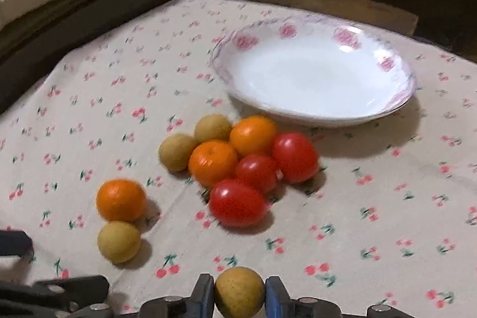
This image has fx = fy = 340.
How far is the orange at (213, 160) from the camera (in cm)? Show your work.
Real size ≈ 3.5 cm
Endpoints: (190, 173), (235, 150)
Apparent size = √((235 - 190)² + (173 - 150)²) = 51 px
Depth = focal length × real size / apparent size = 340 × 3.5 / 51 = 23.3 cm
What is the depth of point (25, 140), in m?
0.284
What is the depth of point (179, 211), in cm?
23.4
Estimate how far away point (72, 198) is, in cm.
24.5
